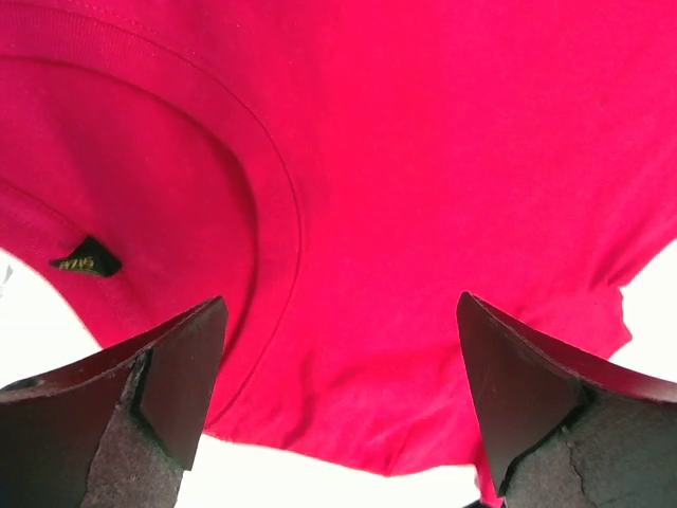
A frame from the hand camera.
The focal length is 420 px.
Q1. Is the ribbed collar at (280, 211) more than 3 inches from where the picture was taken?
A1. yes

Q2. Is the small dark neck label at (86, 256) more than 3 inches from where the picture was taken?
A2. yes

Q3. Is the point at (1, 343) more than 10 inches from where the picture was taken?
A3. no

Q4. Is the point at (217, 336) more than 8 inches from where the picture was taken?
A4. no

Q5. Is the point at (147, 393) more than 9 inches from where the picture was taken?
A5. no

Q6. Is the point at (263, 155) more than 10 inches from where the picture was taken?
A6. no

